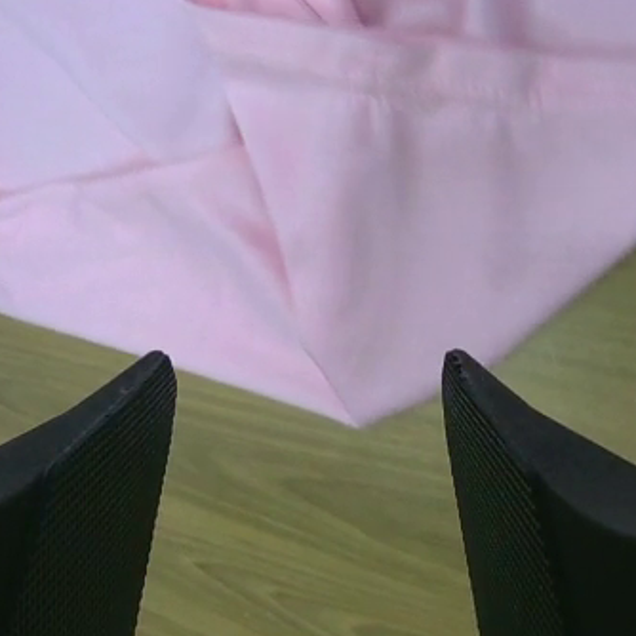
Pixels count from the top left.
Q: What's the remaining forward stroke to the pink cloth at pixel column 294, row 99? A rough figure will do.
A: 0.14 metres
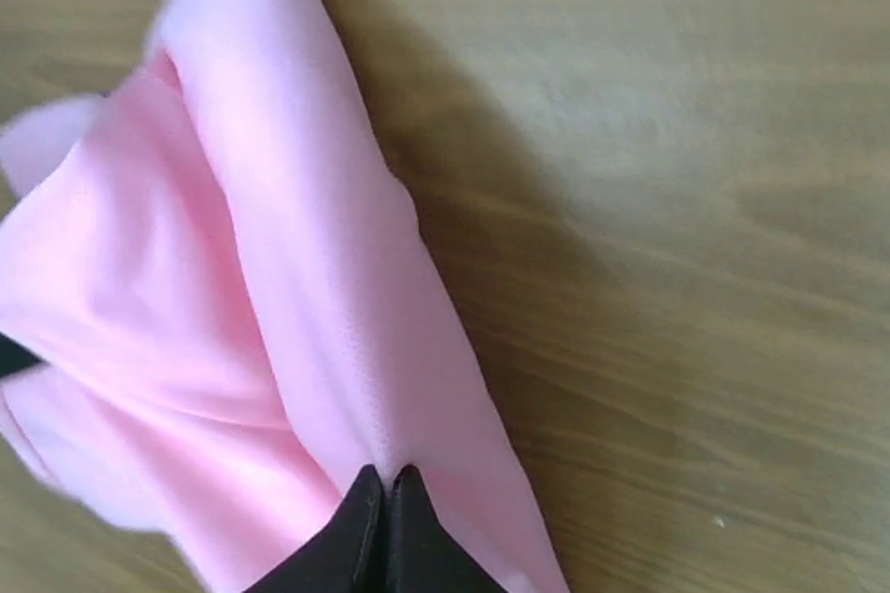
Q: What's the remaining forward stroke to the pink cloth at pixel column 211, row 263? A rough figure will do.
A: 0.09 metres
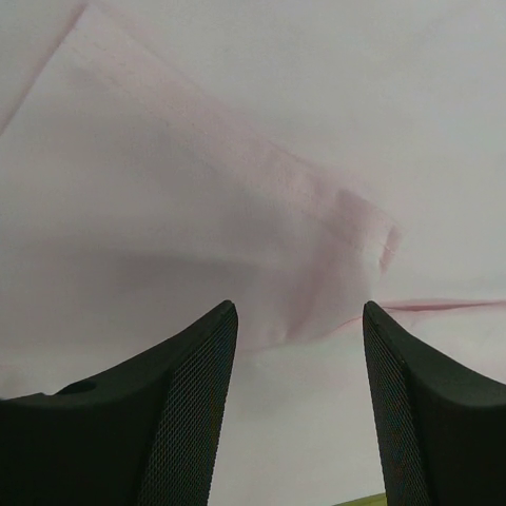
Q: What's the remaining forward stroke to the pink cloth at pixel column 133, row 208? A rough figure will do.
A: 0.04 metres
